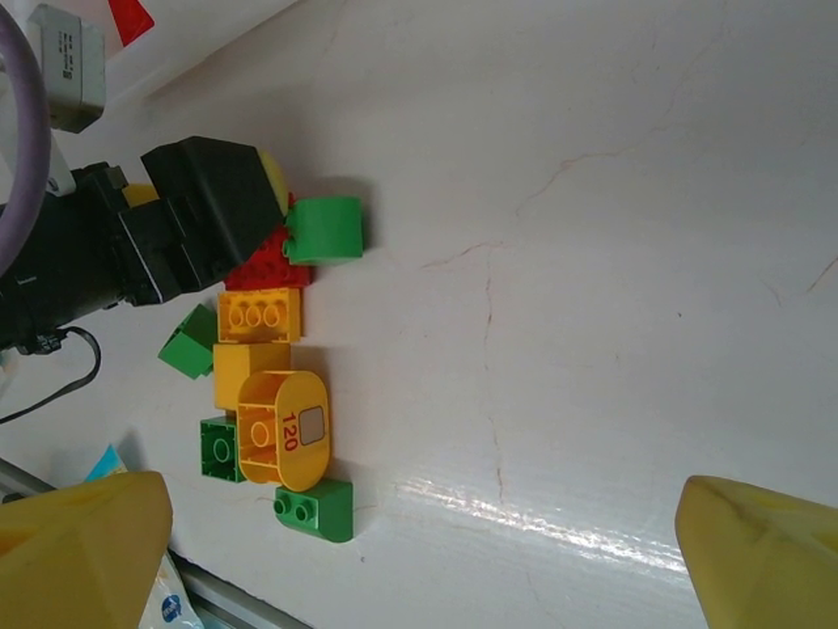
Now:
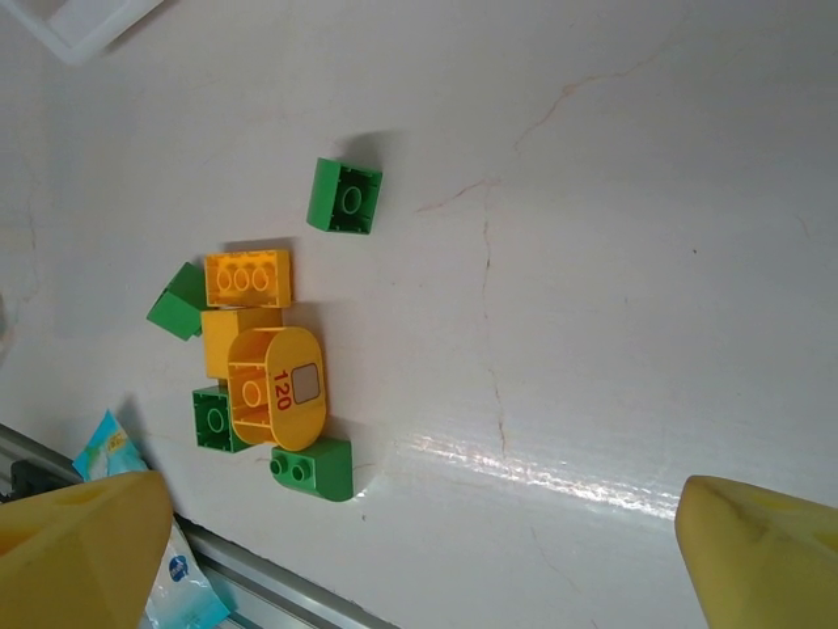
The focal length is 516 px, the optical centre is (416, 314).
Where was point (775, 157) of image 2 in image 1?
[750, 234]
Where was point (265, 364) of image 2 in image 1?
[274, 406]
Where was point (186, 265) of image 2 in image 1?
[199, 306]
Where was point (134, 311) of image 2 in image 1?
[144, 350]
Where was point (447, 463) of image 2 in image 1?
[446, 507]
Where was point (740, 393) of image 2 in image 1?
[722, 447]
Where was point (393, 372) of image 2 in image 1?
[396, 417]
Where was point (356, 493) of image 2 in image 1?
[356, 534]
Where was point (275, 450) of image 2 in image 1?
[279, 489]
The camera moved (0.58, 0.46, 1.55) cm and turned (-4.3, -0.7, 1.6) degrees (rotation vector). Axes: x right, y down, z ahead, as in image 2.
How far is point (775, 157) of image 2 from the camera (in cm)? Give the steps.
Same point in image 1: (750, 234)
Lens distortion: small
Corrected for the turn = (750, 234) rotated by (4.3, 0.7, -1.6) degrees = (761, 183)
Parallax in y = 183 − 157 = 26 px
Pixels from centre = 183 − 314 = -131 px
Depth = (focal length × move down − pixels from centre × move ahead) / parallax = (516 × 0.46 − (-131) × 1.55) / 26 = (237.36 − (-203.05)) / 26 = 440.41 / 26 = 16.9 cm
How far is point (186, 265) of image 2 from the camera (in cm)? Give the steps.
Same point in image 1: (199, 306)
Lens distortion: small
Corrected for the turn = (199, 306) rotated by (4.3, 0.7, -1.6) degrees = (205, 273)
Parallax in x = 205 − 186 = 19 px
Pixels from centre = 205 − 416 = -211 px
Depth = (focal length × move right − pixels from centre × move ahead) / parallax = (516 × 0.58 − (-211) × 1.55) / 19 = (299.28 − (-327.05)) / 19 = 626.33 / 19 = 33.0 cm
